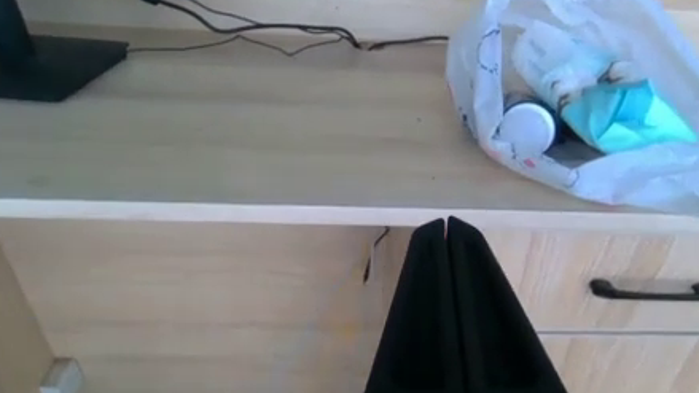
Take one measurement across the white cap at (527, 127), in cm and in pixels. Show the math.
Real size: about 5.6 cm
Endpoints: (508, 108), (549, 149)
Size in the image = sqrt((549 - 508)^2 + (149 - 108)^2) = 58 px
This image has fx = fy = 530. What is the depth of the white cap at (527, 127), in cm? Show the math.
Distance from the camera = focal length * real size / size in the image = 530 * 5.6 / 58 = 51.2 cm
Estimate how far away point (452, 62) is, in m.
0.591
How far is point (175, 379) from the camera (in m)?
1.264
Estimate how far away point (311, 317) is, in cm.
118.2
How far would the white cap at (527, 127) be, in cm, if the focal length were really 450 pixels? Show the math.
Distance from the camera = focal length * real size / size in the image = 450 * 5.6 / 58 = 43.4 cm
